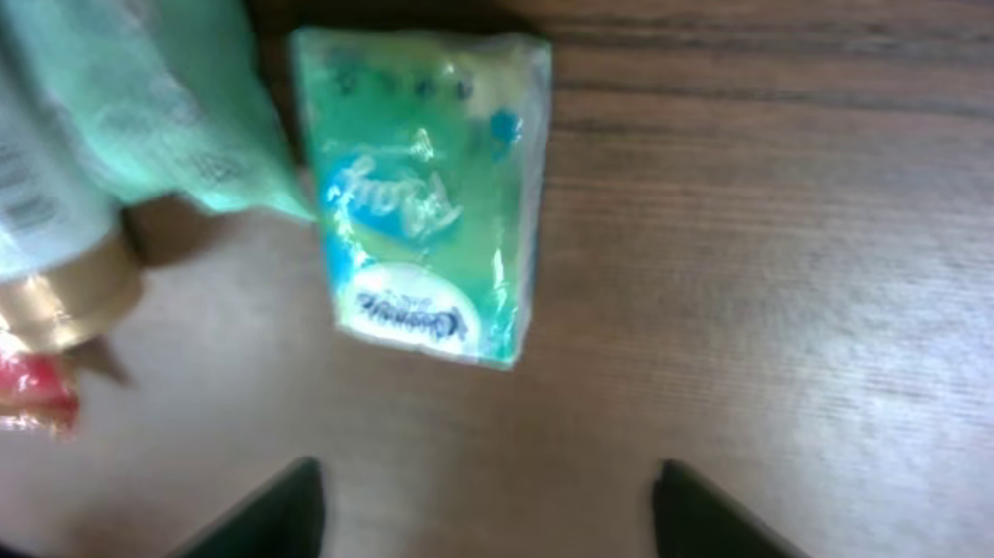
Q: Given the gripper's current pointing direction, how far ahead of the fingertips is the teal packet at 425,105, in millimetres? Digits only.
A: 43
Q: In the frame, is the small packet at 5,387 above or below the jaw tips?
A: Above.
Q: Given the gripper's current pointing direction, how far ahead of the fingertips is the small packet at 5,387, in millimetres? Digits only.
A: 111
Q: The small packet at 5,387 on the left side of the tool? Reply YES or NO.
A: YES.
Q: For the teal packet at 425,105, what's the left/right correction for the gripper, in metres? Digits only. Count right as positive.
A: -0.012
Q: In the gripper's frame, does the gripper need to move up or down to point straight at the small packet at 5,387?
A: down
